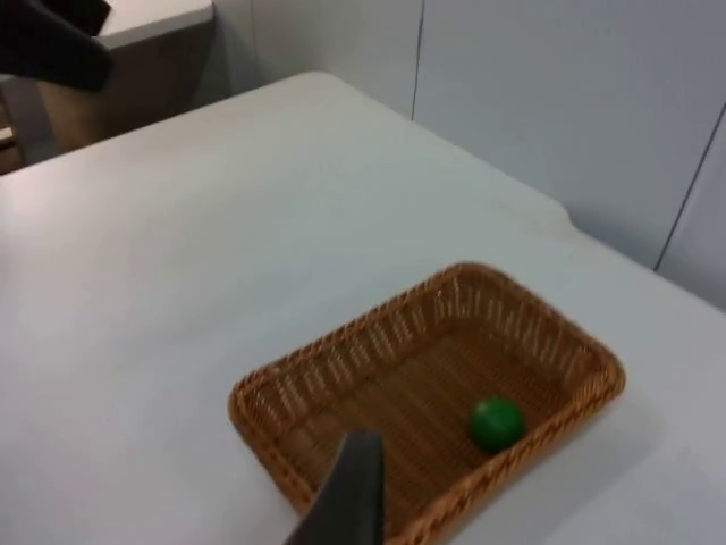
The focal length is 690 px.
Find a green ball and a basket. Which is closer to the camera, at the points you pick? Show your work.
Green ball: pixel (497, 420), depth ≈ 55.1 cm
Basket: pixel (467, 337), depth ≈ 66.8 cm
Depths: 55.1 < 66.8
Answer: green ball
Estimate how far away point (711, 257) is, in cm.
75.8
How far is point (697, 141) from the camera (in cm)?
70.8
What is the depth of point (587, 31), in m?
0.75
